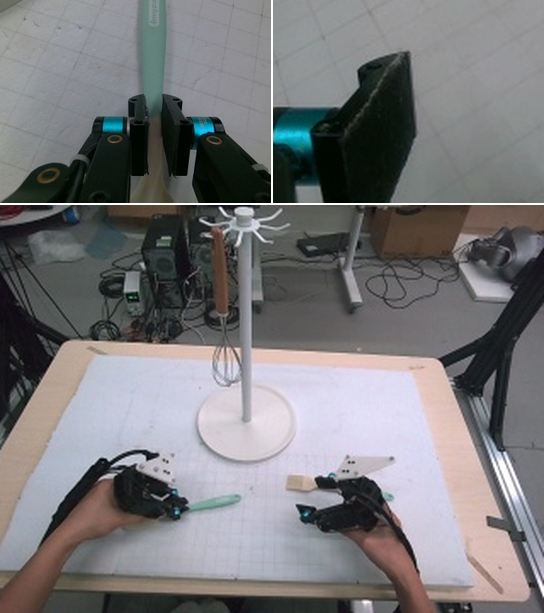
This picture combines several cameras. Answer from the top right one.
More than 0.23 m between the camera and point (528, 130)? no
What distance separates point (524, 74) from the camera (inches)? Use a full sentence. Point (524, 74) sits 6.0 in from the camera.
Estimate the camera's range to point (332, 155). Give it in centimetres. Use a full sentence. In this image, the depth of point (332, 155) is roughly 7.3 cm.
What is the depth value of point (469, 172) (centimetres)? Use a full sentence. The distance between the lens and point (469, 172) is 14.2 cm.
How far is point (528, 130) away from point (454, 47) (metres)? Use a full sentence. The real-world distance between point (528, 130) and point (454, 47) is approximately 0.051 m.
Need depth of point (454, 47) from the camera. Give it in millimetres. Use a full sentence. From the viewpoint of this photo, point (454, 47) is 172 mm away.
